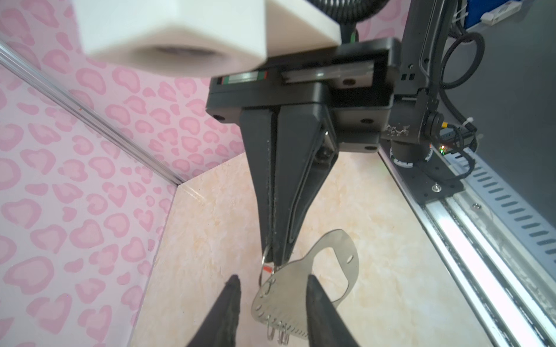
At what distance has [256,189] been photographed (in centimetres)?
10.6

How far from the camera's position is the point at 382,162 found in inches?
17.35

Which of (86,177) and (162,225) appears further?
(162,225)

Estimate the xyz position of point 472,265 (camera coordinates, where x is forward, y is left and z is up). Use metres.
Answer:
(0.291, -0.274, -0.122)

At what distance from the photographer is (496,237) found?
29.4cm

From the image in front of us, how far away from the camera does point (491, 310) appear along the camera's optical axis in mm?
261

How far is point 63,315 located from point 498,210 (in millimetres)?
855

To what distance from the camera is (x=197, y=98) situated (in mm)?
628

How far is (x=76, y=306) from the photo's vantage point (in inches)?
17.65

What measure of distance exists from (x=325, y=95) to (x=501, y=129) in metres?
0.464

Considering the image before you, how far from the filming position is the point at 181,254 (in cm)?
57.5

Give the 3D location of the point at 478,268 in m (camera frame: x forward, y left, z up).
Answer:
(0.287, -0.278, -0.123)

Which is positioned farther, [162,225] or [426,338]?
[162,225]

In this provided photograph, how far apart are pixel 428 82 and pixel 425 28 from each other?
6.7cm

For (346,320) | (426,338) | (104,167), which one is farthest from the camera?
(104,167)

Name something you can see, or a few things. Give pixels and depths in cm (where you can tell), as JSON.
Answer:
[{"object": "wire ring", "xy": [264, 260]}, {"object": "keyring", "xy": [289, 289]}, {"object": "table", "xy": [377, 255], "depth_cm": 34.8}]

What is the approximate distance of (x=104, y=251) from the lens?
0.533 m

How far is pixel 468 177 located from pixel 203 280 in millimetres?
582
